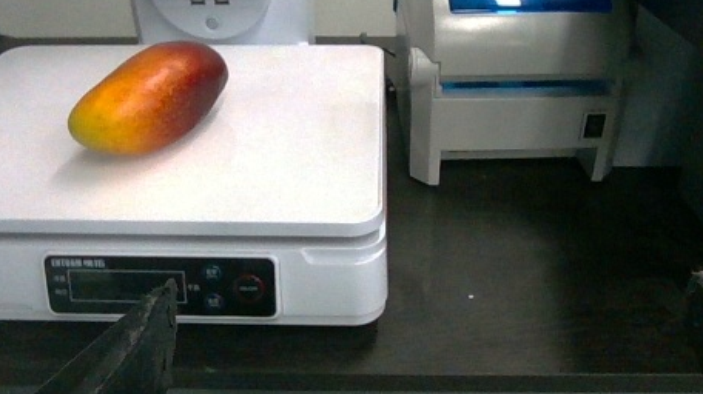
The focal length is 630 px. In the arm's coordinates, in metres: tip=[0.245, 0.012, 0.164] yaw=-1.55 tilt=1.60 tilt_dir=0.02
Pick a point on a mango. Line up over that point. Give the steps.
Mango: pixel (150, 97)
Where the gripper would land: below the image
Offset right in the image ~ -0.144 m
Offset up in the image ~ 0.277 m
Image right, in the arm's axes = (cos(yaw), sin(yaw)) = (cos(-1.55), sin(-1.55)) = (0.021, -1.000)
Image up, in the arm's axes = (-sin(yaw), cos(yaw)) = (1.000, 0.021)
Move = offset right * image right + offset up * image up = -0.144 * (0.021, -1.000) + 0.277 * (1.000, 0.021) = (0.274, 0.150) m
New position = tip + move = (0.245, 0.012) + (0.274, 0.150) = (0.519, 0.162) m
Length of the move = sqrt(0.274**2 + 0.150**2) = 0.312 m
Lined up already (within 0.02 m)? 0.312 >= 0.02, so no
